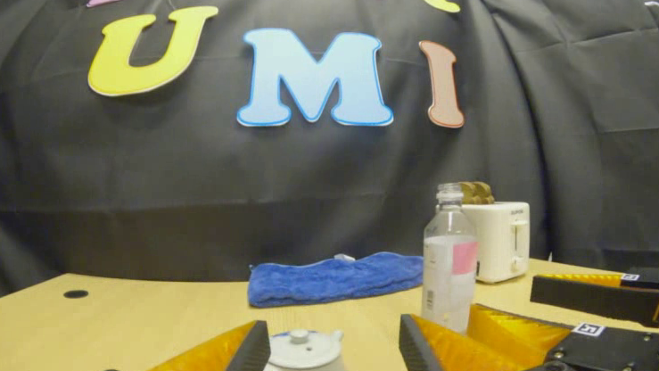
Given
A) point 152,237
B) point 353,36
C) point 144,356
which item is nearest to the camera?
point 144,356

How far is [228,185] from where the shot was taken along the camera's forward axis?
0.592 m

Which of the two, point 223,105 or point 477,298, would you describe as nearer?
point 477,298

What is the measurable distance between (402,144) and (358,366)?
59.6 centimetres

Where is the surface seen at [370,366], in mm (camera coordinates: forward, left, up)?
(246, -45, -218)

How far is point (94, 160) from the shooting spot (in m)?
0.502

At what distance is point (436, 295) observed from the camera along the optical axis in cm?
27.7

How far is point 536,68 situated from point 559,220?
0.610 m

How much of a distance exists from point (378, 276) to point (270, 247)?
0.248 m

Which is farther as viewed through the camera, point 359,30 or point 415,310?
point 359,30

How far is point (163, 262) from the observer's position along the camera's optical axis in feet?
1.791

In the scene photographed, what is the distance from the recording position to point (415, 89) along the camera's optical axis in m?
0.734

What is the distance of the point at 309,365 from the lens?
6.11 inches

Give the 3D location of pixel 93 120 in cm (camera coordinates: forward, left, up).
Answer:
(50.0, 57.2, 18.9)

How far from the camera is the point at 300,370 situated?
153mm

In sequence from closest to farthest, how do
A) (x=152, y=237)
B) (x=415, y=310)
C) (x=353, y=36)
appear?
(x=415, y=310) < (x=152, y=237) < (x=353, y=36)

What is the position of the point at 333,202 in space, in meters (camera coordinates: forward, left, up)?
(0.652, -0.008, -0.045)

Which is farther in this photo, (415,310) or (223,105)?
(223,105)

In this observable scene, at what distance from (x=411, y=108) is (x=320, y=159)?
305 mm

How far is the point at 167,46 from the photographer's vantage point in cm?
55.1

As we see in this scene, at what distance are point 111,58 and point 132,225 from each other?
1.615 ft

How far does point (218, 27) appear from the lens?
607 mm

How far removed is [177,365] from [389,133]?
696mm
